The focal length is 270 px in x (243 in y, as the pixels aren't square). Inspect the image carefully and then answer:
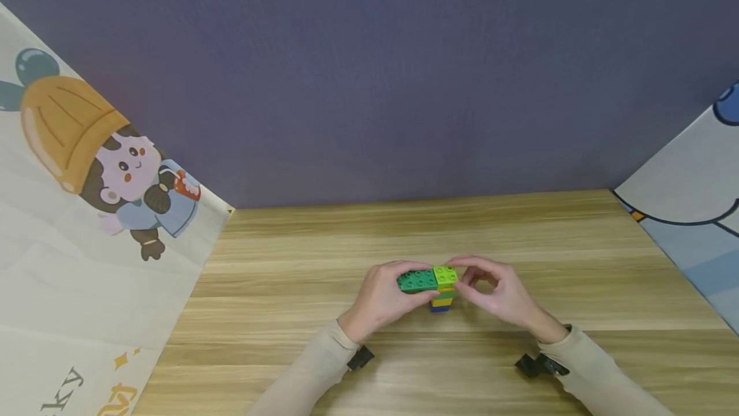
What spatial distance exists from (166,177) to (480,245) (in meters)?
0.70

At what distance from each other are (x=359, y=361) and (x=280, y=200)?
506 millimetres

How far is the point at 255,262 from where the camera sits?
25.14 inches

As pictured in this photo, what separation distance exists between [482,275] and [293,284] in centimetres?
38.5

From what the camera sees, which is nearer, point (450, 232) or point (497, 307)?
point (497, 307)

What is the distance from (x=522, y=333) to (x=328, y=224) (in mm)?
476

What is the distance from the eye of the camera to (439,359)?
45.8 centimetres

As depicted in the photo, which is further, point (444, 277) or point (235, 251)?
point (235, 251)

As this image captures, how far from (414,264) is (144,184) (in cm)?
52.5

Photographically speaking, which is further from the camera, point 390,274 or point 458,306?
point 458,306

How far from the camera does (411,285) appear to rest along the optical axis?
16.17 inches

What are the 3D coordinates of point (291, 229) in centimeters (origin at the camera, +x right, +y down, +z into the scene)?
(-19.3, 6.2, 69.7)

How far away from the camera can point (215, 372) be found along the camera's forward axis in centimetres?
48.3

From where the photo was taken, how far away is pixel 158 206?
536 mm

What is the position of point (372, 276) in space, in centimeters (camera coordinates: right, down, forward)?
(0.8, 11.2, 39.9)

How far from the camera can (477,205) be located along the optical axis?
2.198 feet

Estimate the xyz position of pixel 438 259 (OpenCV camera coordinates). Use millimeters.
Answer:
(157, 124, 588)

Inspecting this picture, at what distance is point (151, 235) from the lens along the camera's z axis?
1.686ft

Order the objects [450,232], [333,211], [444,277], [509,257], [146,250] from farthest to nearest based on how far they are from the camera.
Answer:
[333,211] > [450,232] > [509,257] > [146,250] > [444,277]

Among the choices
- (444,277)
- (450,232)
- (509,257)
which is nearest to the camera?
(444,277)

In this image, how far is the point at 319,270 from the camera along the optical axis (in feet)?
1.98

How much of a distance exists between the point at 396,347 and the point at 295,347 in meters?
0.19

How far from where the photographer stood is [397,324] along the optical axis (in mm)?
513
